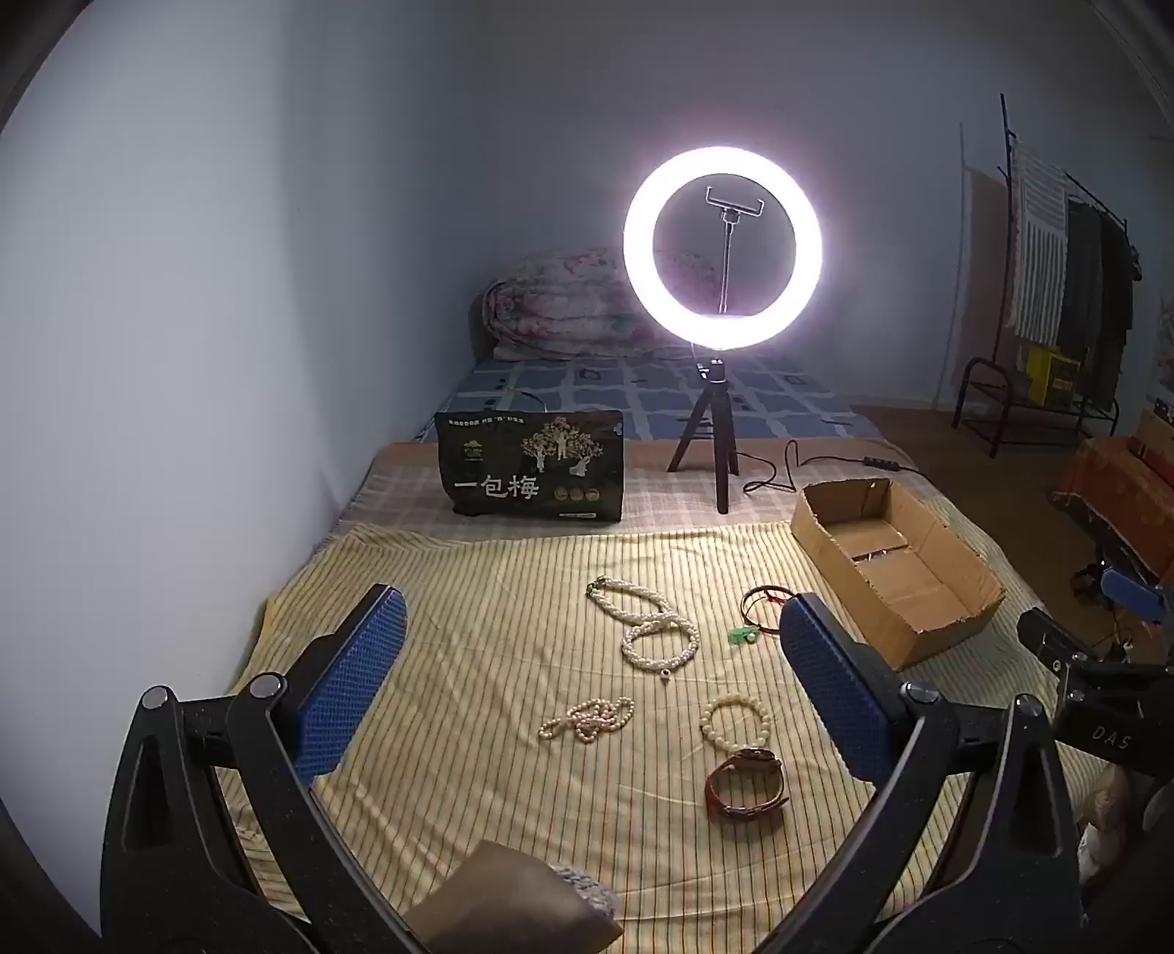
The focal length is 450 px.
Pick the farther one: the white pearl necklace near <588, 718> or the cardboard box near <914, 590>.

cardboard box

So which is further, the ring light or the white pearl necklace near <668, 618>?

ring light

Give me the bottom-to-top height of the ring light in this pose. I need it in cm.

45.1

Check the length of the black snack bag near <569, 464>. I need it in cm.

23.7

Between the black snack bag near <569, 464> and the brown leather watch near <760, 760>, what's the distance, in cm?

39.7

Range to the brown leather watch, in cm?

26.9

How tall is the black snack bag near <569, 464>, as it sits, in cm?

12.6

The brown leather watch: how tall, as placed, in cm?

2.5

